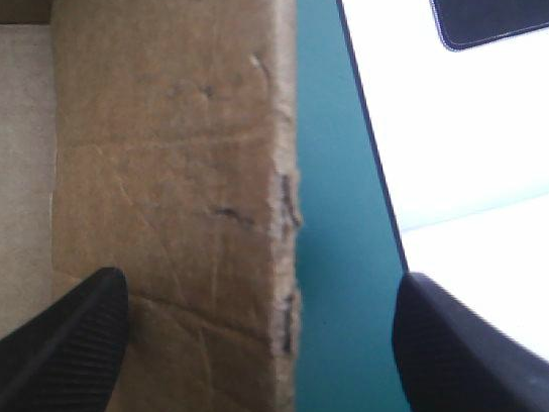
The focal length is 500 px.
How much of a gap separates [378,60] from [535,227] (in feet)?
0.431

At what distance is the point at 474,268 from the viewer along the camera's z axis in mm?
293

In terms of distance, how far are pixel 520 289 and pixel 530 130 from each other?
0.303 ft

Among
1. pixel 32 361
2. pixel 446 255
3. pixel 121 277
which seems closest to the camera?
pixel 32 361

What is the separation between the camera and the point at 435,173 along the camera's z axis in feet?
0.975

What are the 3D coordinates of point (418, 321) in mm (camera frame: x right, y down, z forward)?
(30, 24, 109)

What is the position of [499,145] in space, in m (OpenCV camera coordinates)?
(0.132, -0.036, 0.299)

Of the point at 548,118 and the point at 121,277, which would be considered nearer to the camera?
the point at 121,277

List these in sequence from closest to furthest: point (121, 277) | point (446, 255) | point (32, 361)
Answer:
1. point (32, 361)
2. point (121, 277)
3. point (446, 255)

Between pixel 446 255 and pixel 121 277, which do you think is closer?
pixel 121 277

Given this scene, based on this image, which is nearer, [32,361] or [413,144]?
[32,361]

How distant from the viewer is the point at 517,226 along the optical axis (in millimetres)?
295

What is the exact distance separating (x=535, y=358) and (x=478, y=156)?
0.762 ft

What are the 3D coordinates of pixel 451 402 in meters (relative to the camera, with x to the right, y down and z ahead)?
(0.032, 0.035, 0.095)

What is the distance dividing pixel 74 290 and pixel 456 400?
0.077 m

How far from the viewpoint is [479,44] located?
0.962ft

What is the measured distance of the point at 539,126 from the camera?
0.987ft

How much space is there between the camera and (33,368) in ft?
0.252

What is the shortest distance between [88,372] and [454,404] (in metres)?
0.069

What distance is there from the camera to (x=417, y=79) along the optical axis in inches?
11.51

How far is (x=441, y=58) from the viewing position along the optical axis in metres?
0.294

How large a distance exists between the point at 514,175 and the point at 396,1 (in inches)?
4.86

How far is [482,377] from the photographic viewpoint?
83mm
